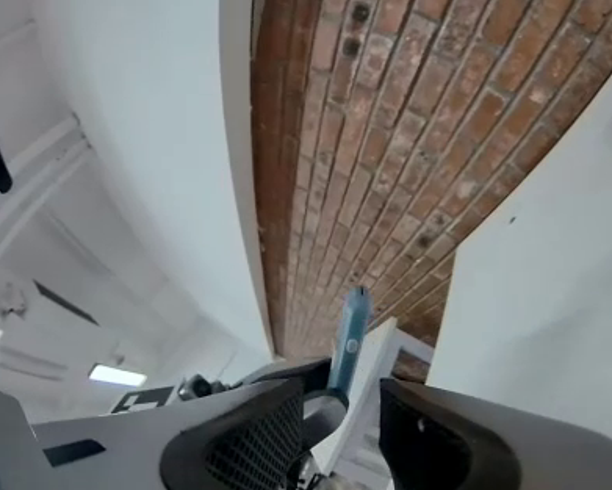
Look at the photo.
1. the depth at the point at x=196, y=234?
Maybe 1184 millimeters.
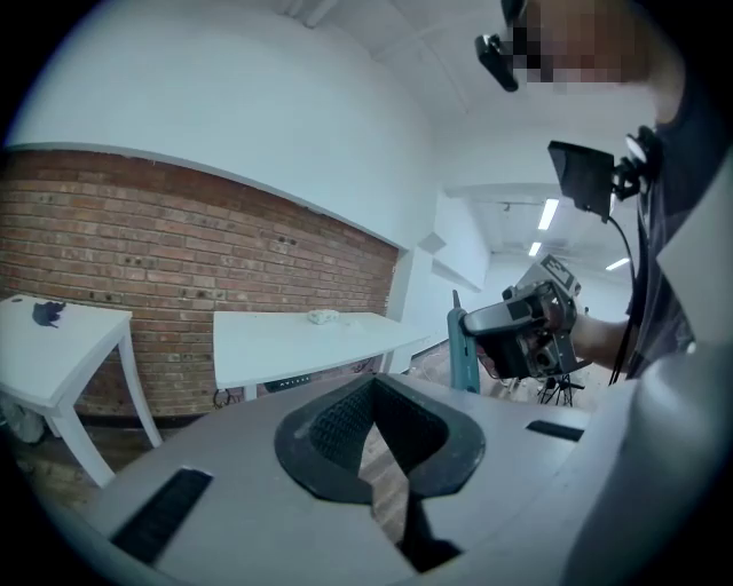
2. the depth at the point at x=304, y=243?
Maybe 1004 millimeters.
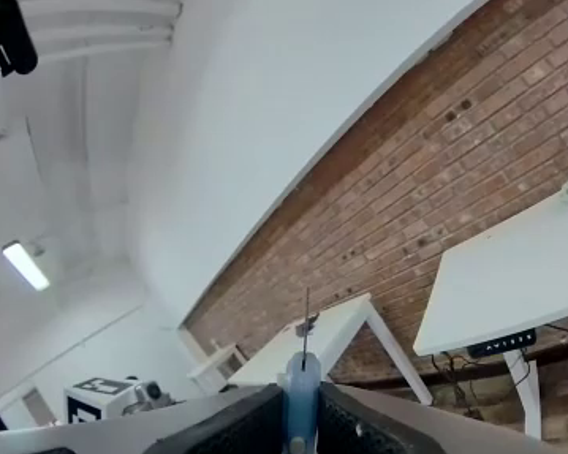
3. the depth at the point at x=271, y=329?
Maybe 1948 millimeters.
